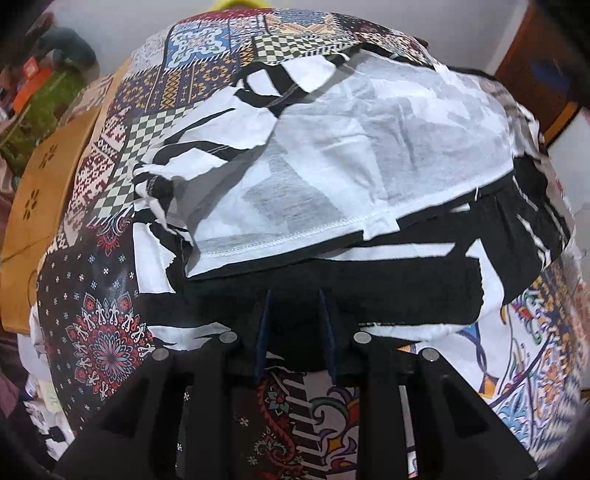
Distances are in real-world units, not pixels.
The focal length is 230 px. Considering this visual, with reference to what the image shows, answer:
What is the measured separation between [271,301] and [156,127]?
0.969ft

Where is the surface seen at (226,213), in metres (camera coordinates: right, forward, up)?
(-0.039, 0.122, 0.014)

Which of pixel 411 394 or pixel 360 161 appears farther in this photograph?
pixel 360 161

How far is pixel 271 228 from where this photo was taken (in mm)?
121

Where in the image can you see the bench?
(96, 314)

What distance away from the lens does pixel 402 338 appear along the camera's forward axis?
0.09 meters

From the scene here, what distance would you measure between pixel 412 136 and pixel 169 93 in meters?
0.36

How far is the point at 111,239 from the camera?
0.15 meters

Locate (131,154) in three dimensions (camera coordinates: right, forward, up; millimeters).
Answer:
(-216, 225, 110)

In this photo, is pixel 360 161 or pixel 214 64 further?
pixel 214 64

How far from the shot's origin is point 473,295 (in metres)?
0.09

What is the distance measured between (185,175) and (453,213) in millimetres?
155

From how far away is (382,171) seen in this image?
0.406 feet

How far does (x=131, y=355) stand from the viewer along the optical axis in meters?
0.12

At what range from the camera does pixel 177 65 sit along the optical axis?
286 mm

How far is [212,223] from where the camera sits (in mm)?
122

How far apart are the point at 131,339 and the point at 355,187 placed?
18.8cm

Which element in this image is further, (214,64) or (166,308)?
(214,64)

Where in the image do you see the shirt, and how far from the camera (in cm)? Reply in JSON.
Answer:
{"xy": [368, 147], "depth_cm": 12.8}
